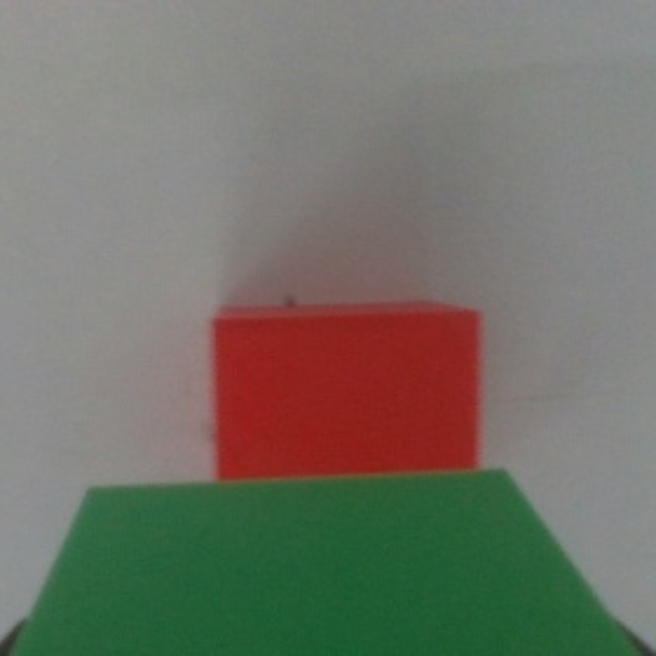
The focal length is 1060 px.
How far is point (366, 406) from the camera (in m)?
0.183
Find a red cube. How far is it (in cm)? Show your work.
Location: (345, 378)
Endpoints: (217, 392), (477, 386)
Size in the image = √((477 - 217)² + (392 - 386)²) = 260 px
Actual size ≈ 4.7 cm
Distance = focal length × actual size / size in the image = 1060 × 4.7 / 260 = 19.2 cm
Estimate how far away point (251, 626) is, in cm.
9.8
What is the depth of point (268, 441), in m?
0.182
